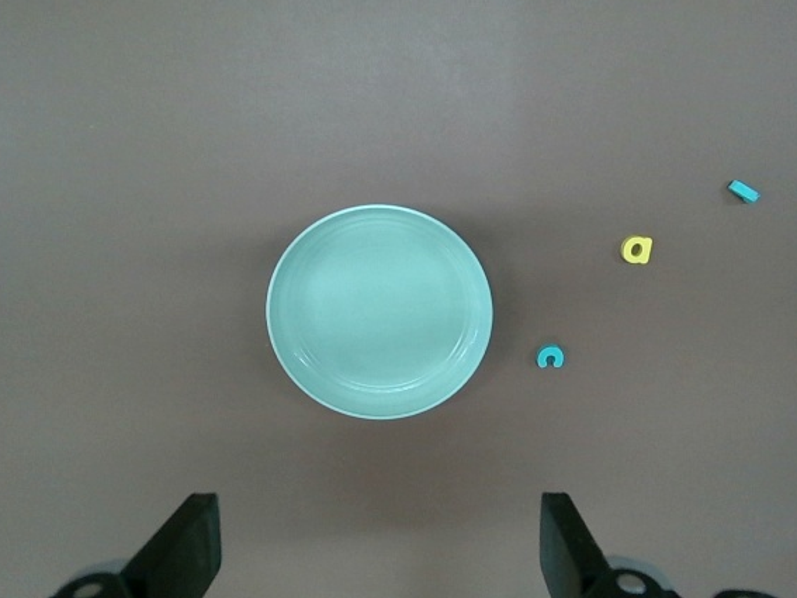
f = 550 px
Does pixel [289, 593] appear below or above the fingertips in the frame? below
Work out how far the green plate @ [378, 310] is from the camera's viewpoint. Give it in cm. 49.6
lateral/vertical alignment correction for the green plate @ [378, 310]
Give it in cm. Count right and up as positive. -2.4, +2.3
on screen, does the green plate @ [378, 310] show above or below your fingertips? above
